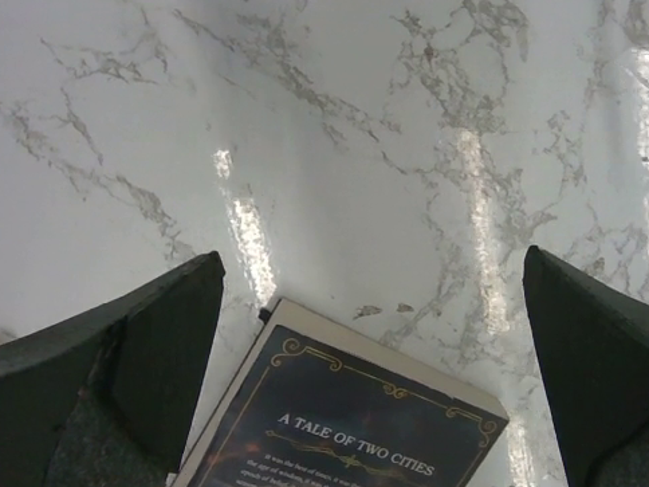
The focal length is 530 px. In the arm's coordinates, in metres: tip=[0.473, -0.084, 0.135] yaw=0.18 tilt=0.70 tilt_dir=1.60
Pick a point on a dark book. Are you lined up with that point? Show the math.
Dark book: at (331, 424)
Spot straight below the gripper: (343, 189)
Gap right in the picture ≈ -0.009 m
Gap up in the picture ≈ -0.121 m
Picture right, in the arm's axes = (cos(yaw), sin(yaw)) = (cos(0.18), sin(0.18)) = (0.984, 0.179)
Picture up, in the arm's axes = (-sin(yaw), cos(yaw)) = (-0.179, 0.984)
Move = gap right × picture right + gap up × picture up = -0.009 × (0.984, 0.179) + (-0.121) × (-0.179, 0.984) = (0.013, -0.121) m
Goal = tip + move = (0.473, -0.084) + (0.013, -0.121) = (0.486, -0.205) m
Length of the move = √(0.013² + (-0.121)²) = 0.122 m
Lined up (within 0.02 m)? 0.122 ≥ 0.02, so no
